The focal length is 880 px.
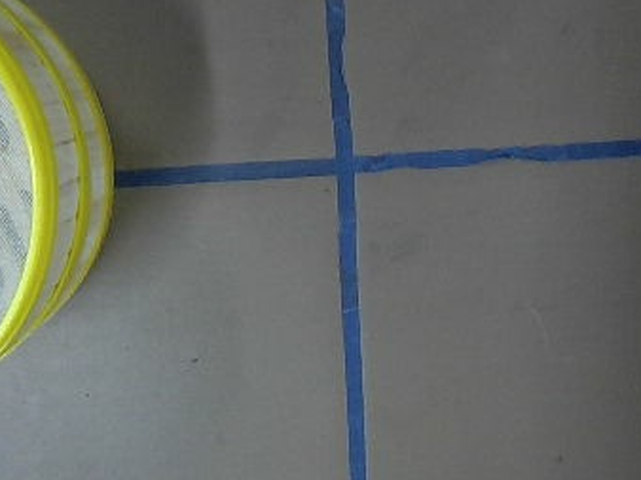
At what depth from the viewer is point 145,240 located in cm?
49.9

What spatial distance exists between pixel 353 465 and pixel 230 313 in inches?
4.70

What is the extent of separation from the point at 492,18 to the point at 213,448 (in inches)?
11.56

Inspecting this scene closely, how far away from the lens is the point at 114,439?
0.519 meters

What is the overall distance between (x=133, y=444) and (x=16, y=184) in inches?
7.48

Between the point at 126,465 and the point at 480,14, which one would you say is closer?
the point at 480,14

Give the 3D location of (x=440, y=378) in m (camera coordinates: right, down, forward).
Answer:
(0.071, 0.082, 0.514)

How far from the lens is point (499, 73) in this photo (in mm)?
484

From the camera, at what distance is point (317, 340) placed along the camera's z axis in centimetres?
50.9

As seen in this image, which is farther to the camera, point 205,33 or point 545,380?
point 545,380

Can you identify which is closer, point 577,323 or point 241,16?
point 241,16

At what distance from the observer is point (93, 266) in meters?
0.501

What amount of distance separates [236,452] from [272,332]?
0.078 m

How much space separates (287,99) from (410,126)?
0.228 ft

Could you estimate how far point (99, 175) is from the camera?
46.1 cm

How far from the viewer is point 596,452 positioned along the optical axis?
20.61 inches

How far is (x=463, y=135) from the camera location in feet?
1.608

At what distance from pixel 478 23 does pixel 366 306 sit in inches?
6.62

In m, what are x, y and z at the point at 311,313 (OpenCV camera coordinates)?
(-0.005, 0.043, 0.507)

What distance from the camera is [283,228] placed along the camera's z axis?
1.634ft

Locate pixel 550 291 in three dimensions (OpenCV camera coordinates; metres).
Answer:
(0.134, 0.030, 0.506)
